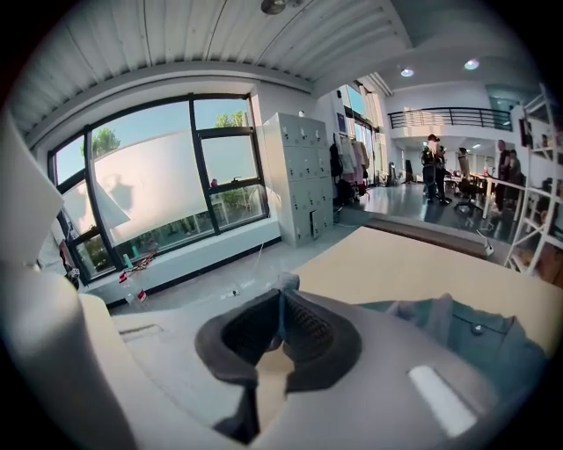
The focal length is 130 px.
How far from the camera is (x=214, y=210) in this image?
1877mm

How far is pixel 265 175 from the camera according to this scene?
2060mm

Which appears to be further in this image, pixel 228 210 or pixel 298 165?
pixel 228 210

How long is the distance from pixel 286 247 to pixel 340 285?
1.764 meters

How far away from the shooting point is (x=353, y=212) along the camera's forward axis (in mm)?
2350

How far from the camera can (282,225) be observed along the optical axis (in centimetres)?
205.5

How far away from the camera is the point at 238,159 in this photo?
1910 millimetres

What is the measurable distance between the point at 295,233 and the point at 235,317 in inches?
70.23

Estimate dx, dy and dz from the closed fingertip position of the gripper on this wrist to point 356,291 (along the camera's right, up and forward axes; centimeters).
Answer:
(17.6, -9.8, 15.6)

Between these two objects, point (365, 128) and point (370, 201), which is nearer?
point (370, 201)

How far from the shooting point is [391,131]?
14.099 feet

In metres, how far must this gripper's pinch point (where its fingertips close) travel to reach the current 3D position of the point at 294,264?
1.577

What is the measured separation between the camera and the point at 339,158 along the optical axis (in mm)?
2317

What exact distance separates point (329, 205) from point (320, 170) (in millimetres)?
604

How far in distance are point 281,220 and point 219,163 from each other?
128.0cm

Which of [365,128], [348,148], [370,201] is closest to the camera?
[348,148]

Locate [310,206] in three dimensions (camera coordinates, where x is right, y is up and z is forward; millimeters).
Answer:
(415, 283, 1906)

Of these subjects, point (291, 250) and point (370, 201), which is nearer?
point (291, 250)

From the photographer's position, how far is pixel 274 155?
167.5cm

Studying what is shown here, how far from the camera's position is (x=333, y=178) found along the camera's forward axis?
8.712ft

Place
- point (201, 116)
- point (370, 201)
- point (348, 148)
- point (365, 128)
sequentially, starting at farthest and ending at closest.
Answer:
point (365, 128), point (370, 201), point (348, 148), point (201, 116)

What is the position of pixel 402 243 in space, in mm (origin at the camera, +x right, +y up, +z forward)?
(438, -65, 386)

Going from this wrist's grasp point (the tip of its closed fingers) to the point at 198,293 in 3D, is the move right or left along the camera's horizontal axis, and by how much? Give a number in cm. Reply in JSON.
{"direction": "left", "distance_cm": 96.8}

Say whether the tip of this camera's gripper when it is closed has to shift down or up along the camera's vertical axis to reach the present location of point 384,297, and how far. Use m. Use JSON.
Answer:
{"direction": "down", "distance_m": 0.103}

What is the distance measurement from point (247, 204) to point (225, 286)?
4.363 ft

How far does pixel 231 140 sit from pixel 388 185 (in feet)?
19.443

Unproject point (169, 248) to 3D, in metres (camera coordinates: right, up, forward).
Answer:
(-1.632, -0.331, 1.557)
